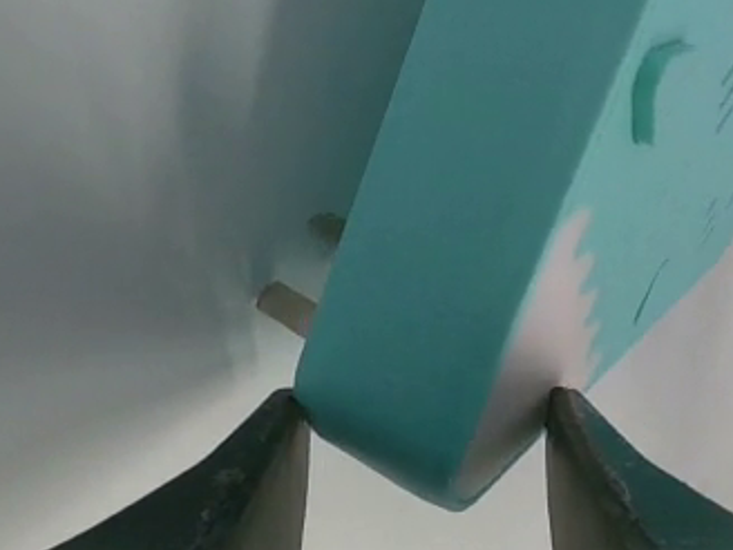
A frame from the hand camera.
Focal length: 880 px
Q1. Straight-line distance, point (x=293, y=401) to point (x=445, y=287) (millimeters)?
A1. About 34 mm, straight-line.

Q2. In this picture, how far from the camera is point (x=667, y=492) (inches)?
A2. The depth is 3.7 in.

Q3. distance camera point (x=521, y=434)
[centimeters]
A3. 13.7 cm, roughly.

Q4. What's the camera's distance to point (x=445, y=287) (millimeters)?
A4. Roughly 116 mm.

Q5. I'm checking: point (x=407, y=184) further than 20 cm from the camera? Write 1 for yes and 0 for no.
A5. 0

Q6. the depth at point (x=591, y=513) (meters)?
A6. Estimated at 0.102 m.

